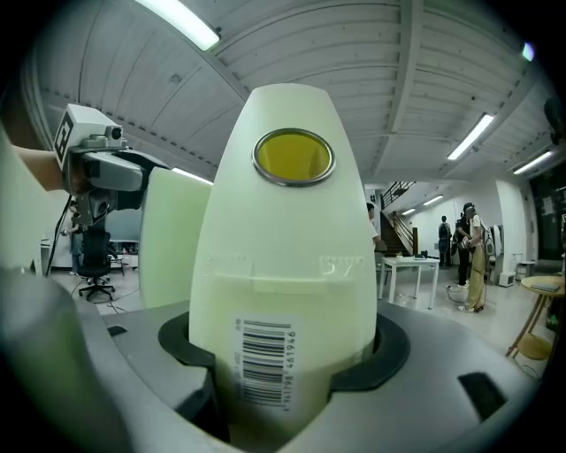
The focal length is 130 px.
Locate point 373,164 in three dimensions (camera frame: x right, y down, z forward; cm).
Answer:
(223.2, -150.6, 266.0)

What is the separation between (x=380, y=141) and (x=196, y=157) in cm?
390.9

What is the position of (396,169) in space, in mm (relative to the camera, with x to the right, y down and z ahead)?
(2990, -1482, 2654)

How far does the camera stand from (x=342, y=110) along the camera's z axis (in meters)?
1.468

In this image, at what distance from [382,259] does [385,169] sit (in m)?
2.413

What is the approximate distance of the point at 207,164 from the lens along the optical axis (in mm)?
2956

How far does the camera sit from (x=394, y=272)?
147.1 cm

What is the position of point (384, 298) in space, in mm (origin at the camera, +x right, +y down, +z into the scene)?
(1887, 1304, 1905)

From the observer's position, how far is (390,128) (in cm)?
145.2

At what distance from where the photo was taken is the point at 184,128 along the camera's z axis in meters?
1.741

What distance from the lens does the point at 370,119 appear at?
1518mm

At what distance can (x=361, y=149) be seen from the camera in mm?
2293

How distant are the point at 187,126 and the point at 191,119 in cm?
20.2

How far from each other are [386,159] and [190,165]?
4.638 meters

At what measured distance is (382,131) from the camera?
5.480ft

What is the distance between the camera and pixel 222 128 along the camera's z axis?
1.898 m
